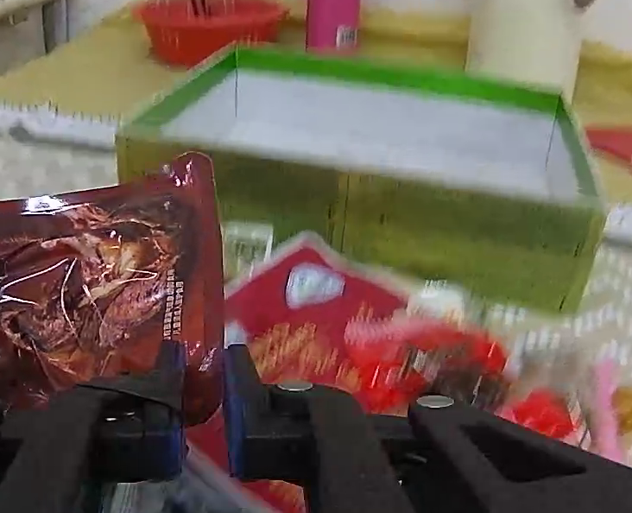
Which is closer: the point at [290, 396], the point at [573, 120]? -> point at [290, 396]
If I'm looking through this camera, how far away is the point at [249, 103]? Use centimeters. Roughly is fine. Just the number. -> 56
How far off is the point at [194, 241] from whoever took this picture? Use centimeters. Roughly is fine. Just the number. -> 18
For the log: distance between the point at [627, 157] and the point at [249, 103]? Use centimeters. Roughly is fine. Just the number. -> 37
Which is farther away in this picture, the point at [627, 157] or the point at [547, 362]? -> point at [627, 157]
Say the depth of the point at [432, 459]. Use centimeters. Roughly is fine. Just the number. -> 8
If you stretched a string from the point at [194, 241] straight to the point at [573, 120], how long would it be? Use centimeters. Roughly is fine. Just the number. -> 35
